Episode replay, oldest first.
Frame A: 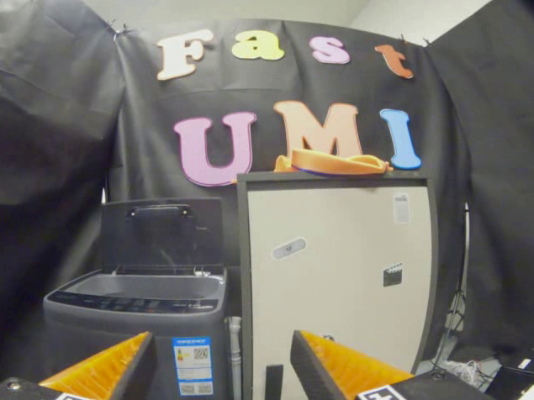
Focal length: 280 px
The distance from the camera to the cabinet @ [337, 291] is 418 millimetres.
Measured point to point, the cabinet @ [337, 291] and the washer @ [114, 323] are 370 millimetres apart.
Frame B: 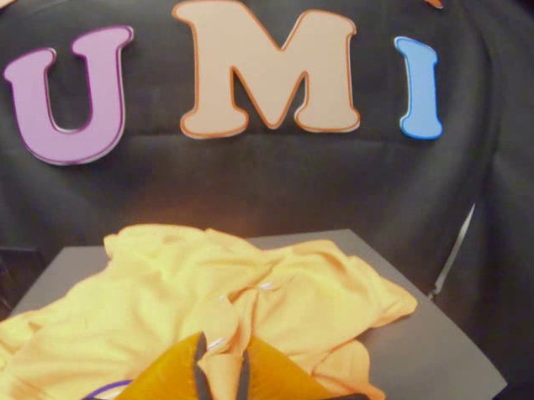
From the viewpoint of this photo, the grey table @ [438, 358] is 146 millimetres away.
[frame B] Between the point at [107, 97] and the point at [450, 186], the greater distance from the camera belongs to the point at [450, 186].
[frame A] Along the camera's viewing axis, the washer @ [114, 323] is 349 millimetres out.
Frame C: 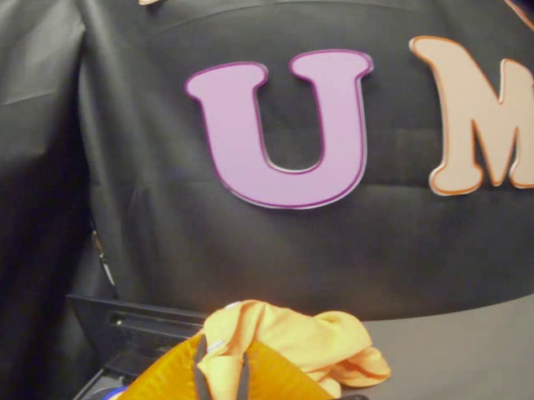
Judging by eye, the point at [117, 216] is 471 millimetres from the camera.
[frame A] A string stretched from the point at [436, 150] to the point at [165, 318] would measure 1226 millimetres.
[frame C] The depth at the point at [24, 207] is 320 millimetres.
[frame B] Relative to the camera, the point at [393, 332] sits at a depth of 180 millimetres.
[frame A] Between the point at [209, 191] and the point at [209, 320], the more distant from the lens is the point at [209, 191].
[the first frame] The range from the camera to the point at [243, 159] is 947 millimetres.
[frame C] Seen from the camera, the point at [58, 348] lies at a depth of 354 millimetres.
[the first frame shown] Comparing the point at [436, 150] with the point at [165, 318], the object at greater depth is the point at [436, 150].
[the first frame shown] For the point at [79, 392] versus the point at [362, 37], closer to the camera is the point at [79, 392].
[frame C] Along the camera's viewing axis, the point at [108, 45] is 406 millimetres out.
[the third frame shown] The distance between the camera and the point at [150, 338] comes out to 302 millimetres.
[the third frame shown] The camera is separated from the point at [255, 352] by 115 millimetres.
